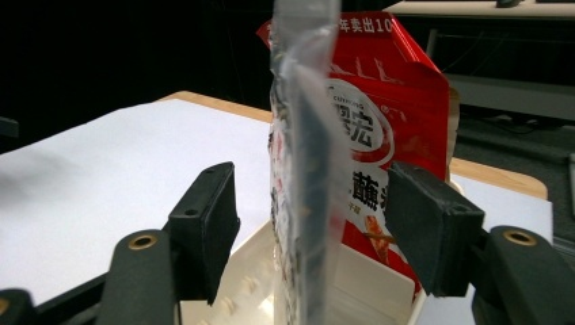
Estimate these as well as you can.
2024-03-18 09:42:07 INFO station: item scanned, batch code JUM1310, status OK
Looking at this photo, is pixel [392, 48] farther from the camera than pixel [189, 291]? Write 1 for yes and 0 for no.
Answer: 1
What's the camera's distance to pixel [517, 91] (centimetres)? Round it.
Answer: Approx. 140 cm
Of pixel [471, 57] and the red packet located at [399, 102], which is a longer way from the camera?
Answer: Pixel [471, 57]
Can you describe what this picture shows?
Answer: Black gripper fingers are on either side of a blurry, upright plastic package, with a red bag printed with Chinese characters behind it and a cream-coloured tray below, on a white-topped table.
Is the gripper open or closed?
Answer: It's open.
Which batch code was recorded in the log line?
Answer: The log line recorded batch code JUM1310.
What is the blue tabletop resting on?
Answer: The tabletop is white, not blue; what it rests on isn't visible.
